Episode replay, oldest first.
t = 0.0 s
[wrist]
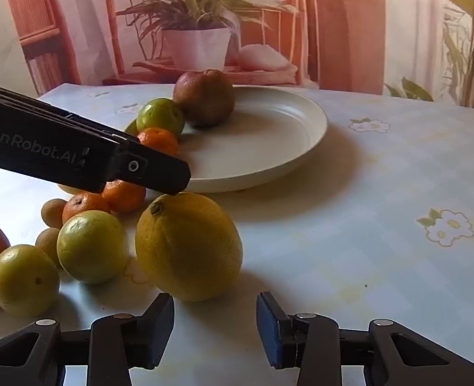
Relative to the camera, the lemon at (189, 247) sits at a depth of 14.7 centimetres.
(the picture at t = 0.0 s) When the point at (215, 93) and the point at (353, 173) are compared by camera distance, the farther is the point at (215, 93).
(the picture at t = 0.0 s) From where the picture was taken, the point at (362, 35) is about 49.6 centimetres away.
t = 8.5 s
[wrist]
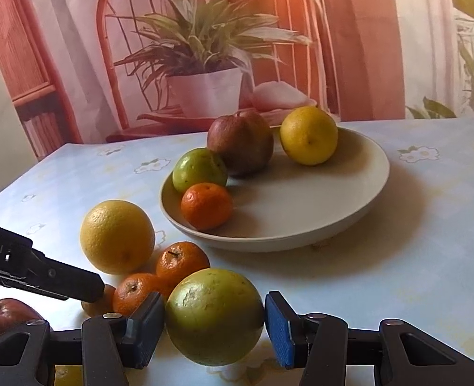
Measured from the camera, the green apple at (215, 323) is 12.1 centimetres away.
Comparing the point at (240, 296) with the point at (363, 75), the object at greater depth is the point at (363, 75).
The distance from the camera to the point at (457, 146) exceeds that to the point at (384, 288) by 12.9 centimetres.
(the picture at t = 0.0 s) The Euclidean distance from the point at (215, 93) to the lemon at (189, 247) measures 24.3 centimetres.
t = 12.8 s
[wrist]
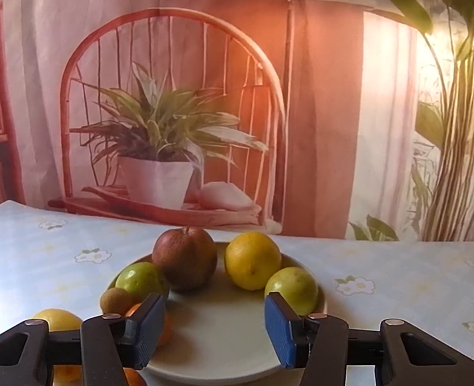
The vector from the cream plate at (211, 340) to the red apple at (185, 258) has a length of 8.1 centimetres.
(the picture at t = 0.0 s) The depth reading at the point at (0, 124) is 8.6 centimetres.
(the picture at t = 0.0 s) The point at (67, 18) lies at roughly 65.2 centimetres from the camera.
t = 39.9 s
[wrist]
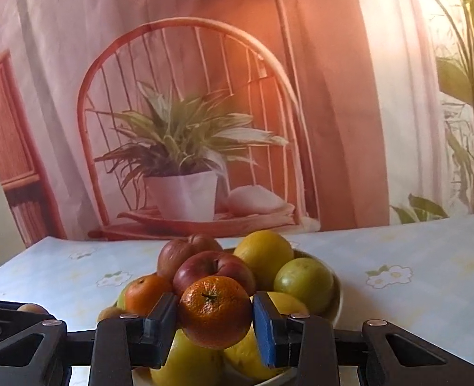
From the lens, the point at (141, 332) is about 10.2 centimetres away.
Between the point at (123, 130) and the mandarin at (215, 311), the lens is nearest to the mandarin at (215, 311).
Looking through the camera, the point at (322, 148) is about 49.4 centimetres away.
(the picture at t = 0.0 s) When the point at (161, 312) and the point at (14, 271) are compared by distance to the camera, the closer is the point at (161, 312).
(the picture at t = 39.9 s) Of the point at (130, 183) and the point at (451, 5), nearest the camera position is the point at (451, 5).
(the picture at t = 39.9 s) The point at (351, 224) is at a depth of 52.6 centimetres.
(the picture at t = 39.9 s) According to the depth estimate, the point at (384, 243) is 35.3 centimetres from the camera.
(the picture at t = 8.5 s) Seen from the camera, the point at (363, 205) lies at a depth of 22.3 centimetres.
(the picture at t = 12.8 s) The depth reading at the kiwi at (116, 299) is 26.4 centimetres.
